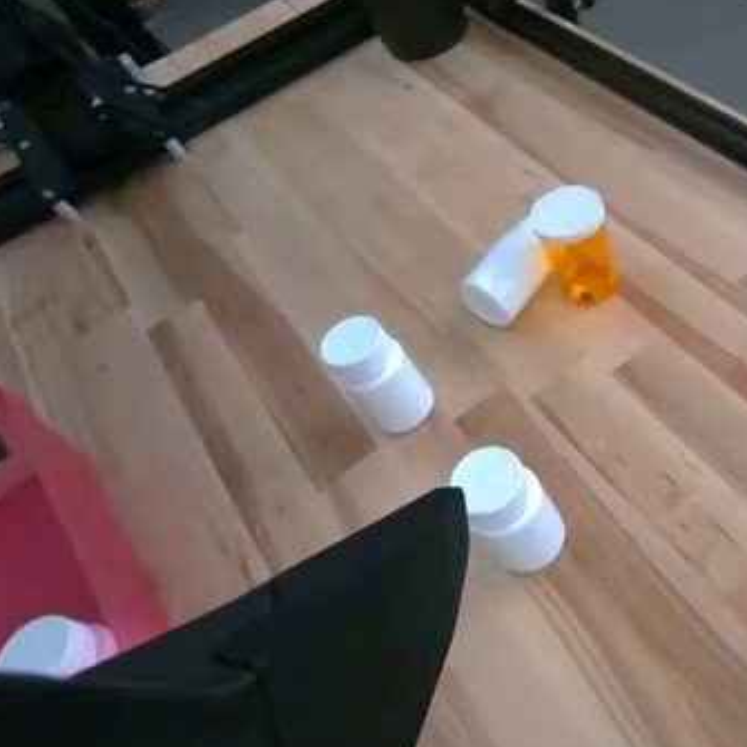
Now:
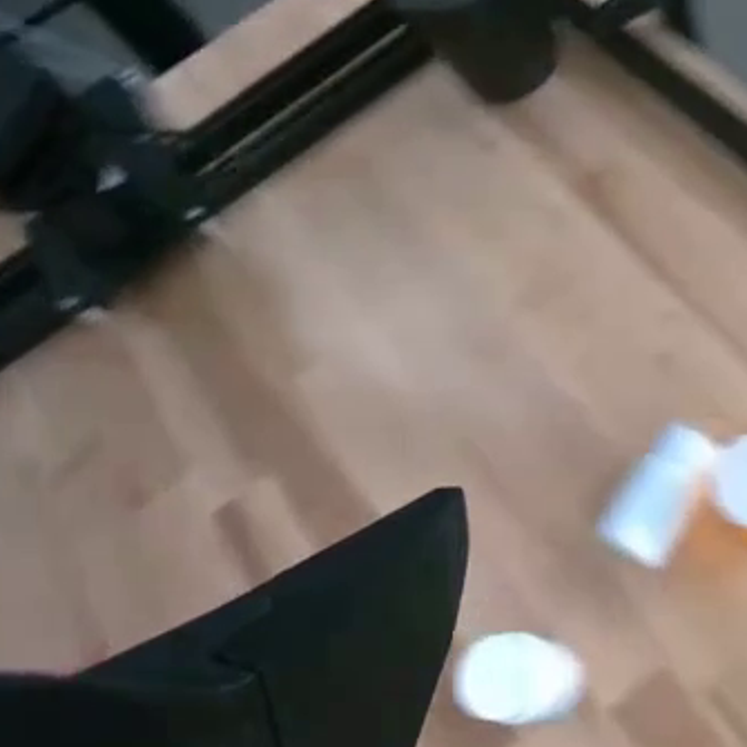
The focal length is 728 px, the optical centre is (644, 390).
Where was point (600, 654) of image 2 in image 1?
[452, 386]
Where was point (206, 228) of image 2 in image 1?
[171, 146]
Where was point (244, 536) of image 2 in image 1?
[171, 341]
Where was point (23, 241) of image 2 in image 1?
[17, 163]
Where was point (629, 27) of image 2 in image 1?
[520, 2]
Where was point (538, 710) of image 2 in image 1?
[385, 378]
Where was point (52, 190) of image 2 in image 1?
[49, 97]
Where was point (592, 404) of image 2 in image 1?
[464, 231]
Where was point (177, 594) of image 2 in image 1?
[108, 385]
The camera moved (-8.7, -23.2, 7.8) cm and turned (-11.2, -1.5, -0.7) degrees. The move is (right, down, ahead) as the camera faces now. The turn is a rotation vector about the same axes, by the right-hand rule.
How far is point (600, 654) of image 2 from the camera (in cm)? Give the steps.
In image 1: (452, 386)
Lens distortion: small
Without the rotation = (452, 386) rotated by (11.2, 1.5, 0.7) degrees = (469, 240)
Shift in y = 240 - 654 = -414 px
Pixels from centre = 240 - 390 = -150 px
Depth = (focal length · move down - pixels from centre · move ahead) / shift = (728 · (-23.2) - (-150) · 7.8) / (-414) = (-16889.6 - (-1170)) / (-414) = -15719.6 / (-414) = 38.0 cm
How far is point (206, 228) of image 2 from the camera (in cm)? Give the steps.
In image 1: (171, 146)
Lens distortion: too large to triangulate
Estimated depth ≈ 54.3 cm
